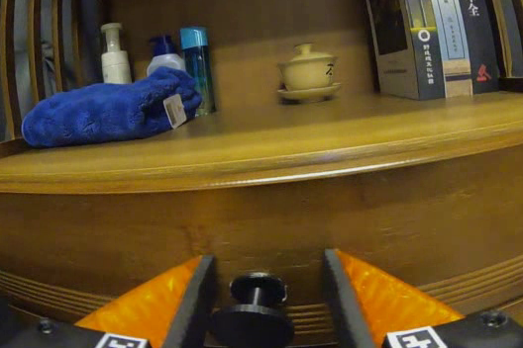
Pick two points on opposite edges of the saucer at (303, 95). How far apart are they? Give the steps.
Actual size ≈ 7.5 cm
Edge pixels: (282, 97), (337, 90)
Size in the image = √((337 − 282)² + (97 − 90)²) = 55 px
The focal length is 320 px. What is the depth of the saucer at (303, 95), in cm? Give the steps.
Depth = focal length × actual size ÷ size in the image = 320 × 7.5 ÷ 55 = 43.6 cm
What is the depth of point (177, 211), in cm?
14.6
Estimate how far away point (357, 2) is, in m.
0.48
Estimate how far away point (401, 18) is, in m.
0.30
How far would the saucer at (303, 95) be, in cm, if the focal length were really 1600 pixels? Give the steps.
Depth = focal length × actual size ÷ size in the image = 1600 × 7.5 ÷ 55 = 218.2 cm
